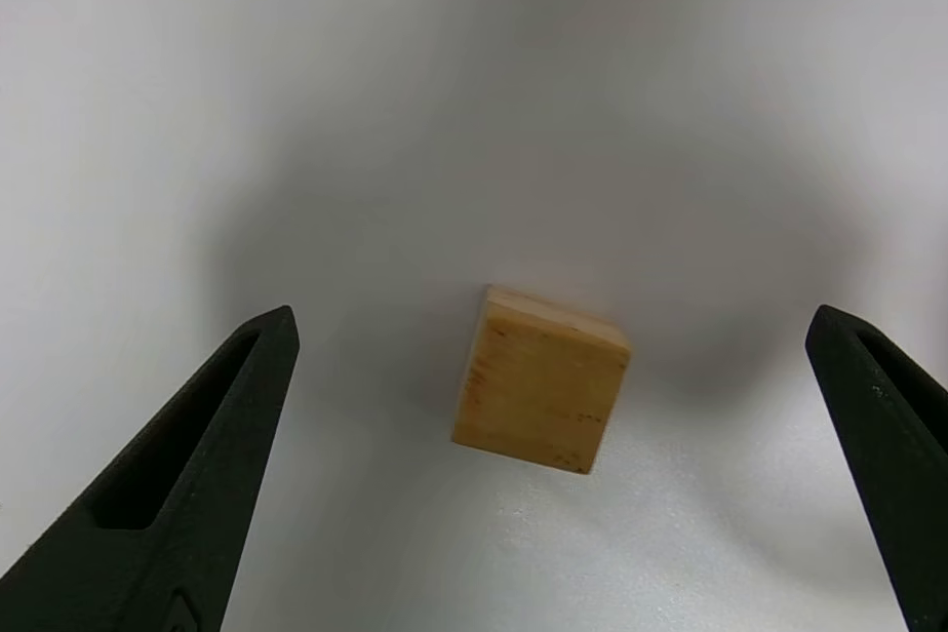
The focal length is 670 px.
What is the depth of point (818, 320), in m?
0.114
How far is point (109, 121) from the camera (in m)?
0.124
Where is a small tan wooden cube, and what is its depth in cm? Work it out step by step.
Location: (542, 382)
Opposite edges: (468, 363), (615, 399)
Span in the image = sqrt((615 - 468)**2 + (399 - 363)**2) = 151 px
True span ~ 2.6 cm
Depth = focal length * true span / span in the image = 670 * 2.6 / 151 = 11.5 cm
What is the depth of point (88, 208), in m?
0.127
